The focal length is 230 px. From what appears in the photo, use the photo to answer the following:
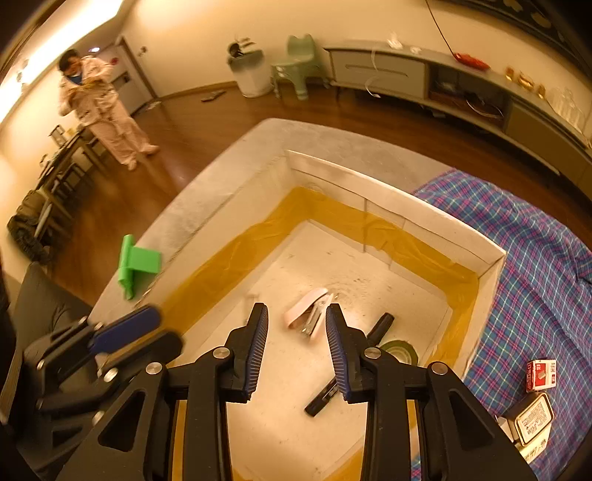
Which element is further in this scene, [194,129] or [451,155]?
[194,129]

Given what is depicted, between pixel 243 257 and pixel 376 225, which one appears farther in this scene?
pixel 243 257

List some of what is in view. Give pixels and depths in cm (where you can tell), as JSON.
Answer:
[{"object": "tin", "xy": [533, 418]}, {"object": "marker", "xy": [381, 322], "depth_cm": 21.4}, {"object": "stapler", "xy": [309, 311], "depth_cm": 23.3}, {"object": "plaid cloth", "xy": [537, 278]}, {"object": "small red box", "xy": [541, 374]}, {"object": "person", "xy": [100, 111]}]

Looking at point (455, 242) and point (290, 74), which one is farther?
point (290, 74)

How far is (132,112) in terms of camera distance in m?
3.296

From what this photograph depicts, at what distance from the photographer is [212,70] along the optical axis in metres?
2.083

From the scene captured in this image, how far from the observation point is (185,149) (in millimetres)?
1551

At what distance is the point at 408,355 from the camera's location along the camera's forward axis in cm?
19.1

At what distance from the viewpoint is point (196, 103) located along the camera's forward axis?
2.224m

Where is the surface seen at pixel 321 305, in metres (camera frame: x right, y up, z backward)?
(0.026, -0.056, -0.230)

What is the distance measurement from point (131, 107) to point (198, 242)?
5.539m

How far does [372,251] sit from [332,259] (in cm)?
5.1

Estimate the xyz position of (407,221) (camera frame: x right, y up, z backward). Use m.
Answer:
(0.093, 0.024, -0.172)

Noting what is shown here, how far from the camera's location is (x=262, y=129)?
0.486 metres

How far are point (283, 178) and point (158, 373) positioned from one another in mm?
209

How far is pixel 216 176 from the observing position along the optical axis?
16.86 inches

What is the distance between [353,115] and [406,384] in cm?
151.9

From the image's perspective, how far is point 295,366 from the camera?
0.728ft
